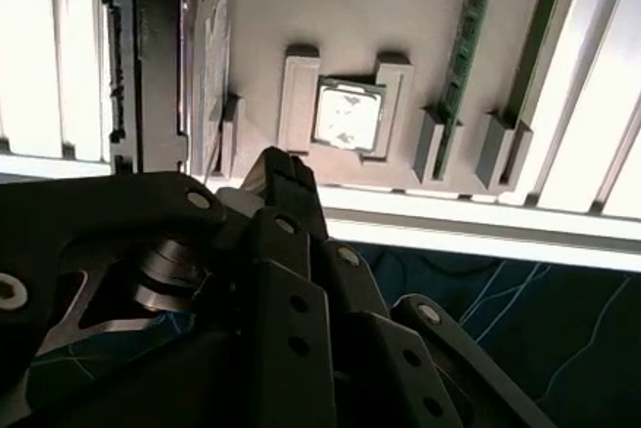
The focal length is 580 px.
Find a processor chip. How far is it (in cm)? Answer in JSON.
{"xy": [349, 107], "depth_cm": 30.4}
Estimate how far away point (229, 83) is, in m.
0.31
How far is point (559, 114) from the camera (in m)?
0.32
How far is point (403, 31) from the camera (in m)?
0.29
